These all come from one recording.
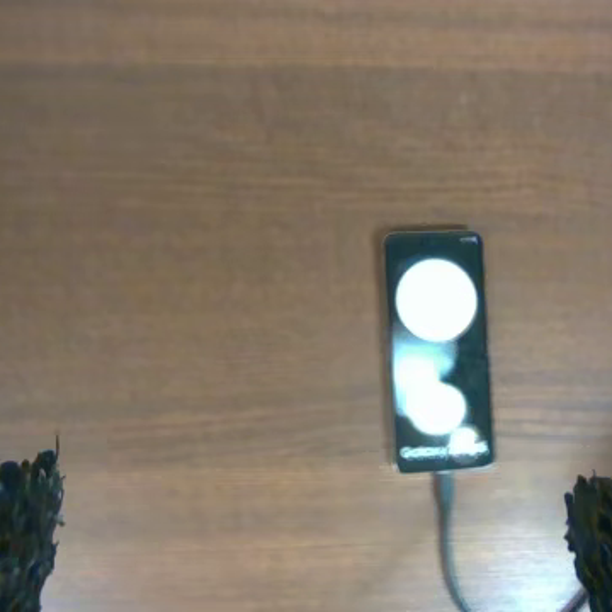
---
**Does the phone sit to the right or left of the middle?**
Right.

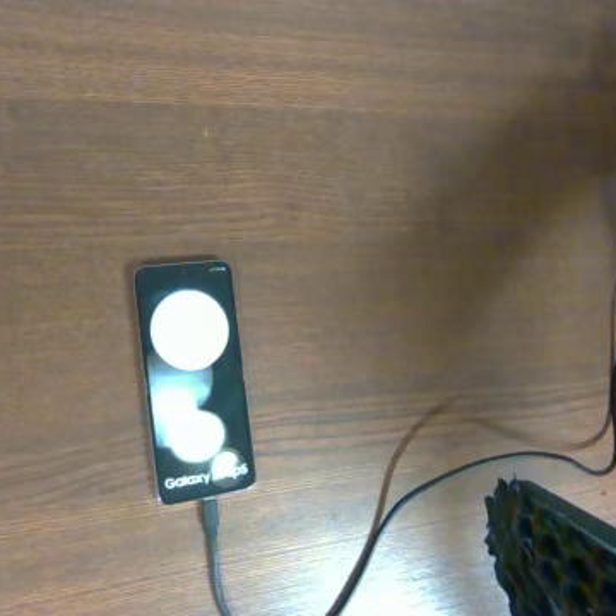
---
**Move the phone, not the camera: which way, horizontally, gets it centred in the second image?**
Right.

